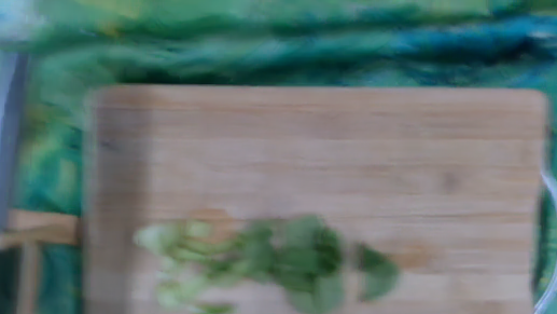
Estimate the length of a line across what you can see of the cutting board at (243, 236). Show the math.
True size ≈ 33.4 cm
Edges: (86, 235), (532, 239)
Size in pixels = √((532 − 86)² + (239 − 235)²) = 446 px
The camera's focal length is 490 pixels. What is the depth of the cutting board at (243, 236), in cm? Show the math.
Depth = focal length × true size / size in pixels = 490 × 33.4 / 446 = 36.7 cm
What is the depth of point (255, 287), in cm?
36.4
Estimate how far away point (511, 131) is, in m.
0.37
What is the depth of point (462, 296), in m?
0.37
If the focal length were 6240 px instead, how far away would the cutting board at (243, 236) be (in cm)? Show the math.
Depth = focal length × true size / size in pixels = 6240 × 33.4 / 446 = 467.3 cm
